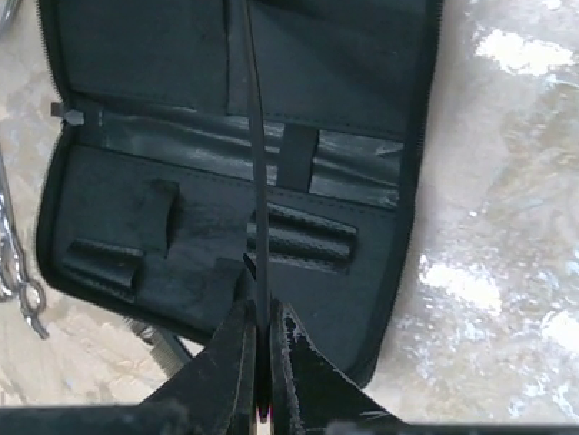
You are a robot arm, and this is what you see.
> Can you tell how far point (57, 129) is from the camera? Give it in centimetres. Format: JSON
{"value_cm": 35.2}
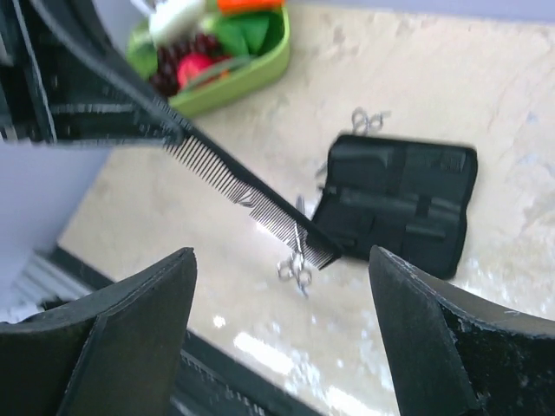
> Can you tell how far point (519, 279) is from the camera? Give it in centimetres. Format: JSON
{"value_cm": 45.0}
